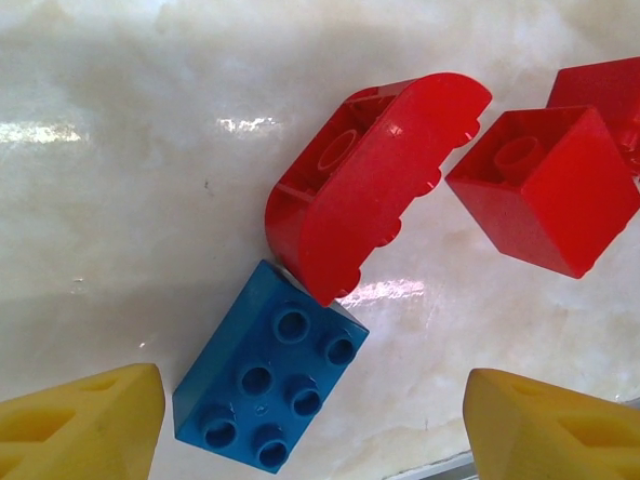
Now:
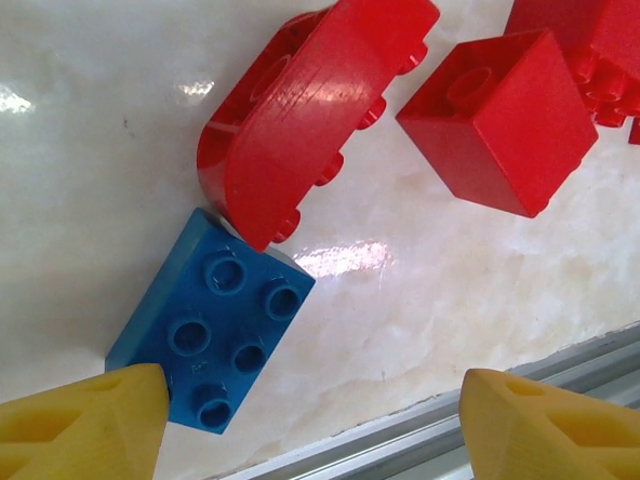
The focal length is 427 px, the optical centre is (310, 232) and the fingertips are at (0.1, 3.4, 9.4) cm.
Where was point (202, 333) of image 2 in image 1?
[266, 377]
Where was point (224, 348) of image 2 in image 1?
[285, 392]
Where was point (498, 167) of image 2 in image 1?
[545, 230]
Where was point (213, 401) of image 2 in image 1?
[272, 442]
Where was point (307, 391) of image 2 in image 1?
[353, 436]
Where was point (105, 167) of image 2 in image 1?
[186, 222]
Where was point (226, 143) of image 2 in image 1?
[295, 205]
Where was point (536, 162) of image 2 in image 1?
[582, 227]
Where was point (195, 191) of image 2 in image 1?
[261, 245]
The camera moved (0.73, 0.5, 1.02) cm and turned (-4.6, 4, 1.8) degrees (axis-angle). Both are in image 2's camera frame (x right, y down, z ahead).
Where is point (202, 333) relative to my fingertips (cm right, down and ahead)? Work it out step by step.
In image 1: (266, 377)
Lens distortion: small
Corrected for the turn = (266, 377) rotated by (4.6, -4, -1.8) degrees = (241, 343)
Shift in x = 241 - 202 = 39 px
Pixels from centre = 241 - 310 = -69 px
Depth = (focal length * move right - pixels from centre * move ahead) / shift = (427 * 0.73 - (-69) * 1.02) / 39 = (311.71 - (-70.38)) / 39 = 382.09 / 39 = 9.8 cm
Right of the camera = (x - centre x) * depth / focal length = (202 - 310) * 9.8 / 427 = -2.5 cm
Down from the camera = (y - centre y) * depth / focal length = (333 - 232) * 9.8 / 427 = 2.3 cm
From the fingertips = (right, down, depth) - fingertips = (-2.5, 2.3, 9.8) - (0.1, 3.4, 9.4) = (-2.6, -1.1, 0.4) cm
Would closing now pinch that exact spot? maybe
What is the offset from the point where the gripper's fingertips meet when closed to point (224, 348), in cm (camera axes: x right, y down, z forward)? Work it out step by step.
In image 1: (285, 392)
Lens distortion: small
Corrected for the turn = (285, 392) rotated by (4.6, -4, -1.8) degrees = (260, 356)
Shift in x = 260 - 224 = 36 px
Pixels from centre = 260 - 310 = -50 px
Depth = (focal length * move right - pixels from centre * move ahead) / shift = (427 * 0.73 - (-50) * 1.02) / 36 = (311.71 - (-51)) / 36 = 362.71 / 36 = 10.1 cm
Right of the camera = (x - centre x) * depth / focal length = (224 - 310) * 10.1 / 427 = -2.0 cm
Down from the camera = (y - centre y) * depth / focal length = (348 - 232) * 10.1 / 427 = 2.7 cm
From the fingertips = (right, down, depth) - fingertips = (-2.0, 2.7, 10.1) - (0.1, 3.4, 9.4) = (-2.1, -0.7, 0.7) cm
Would closing now pinch that exact spot? maybe
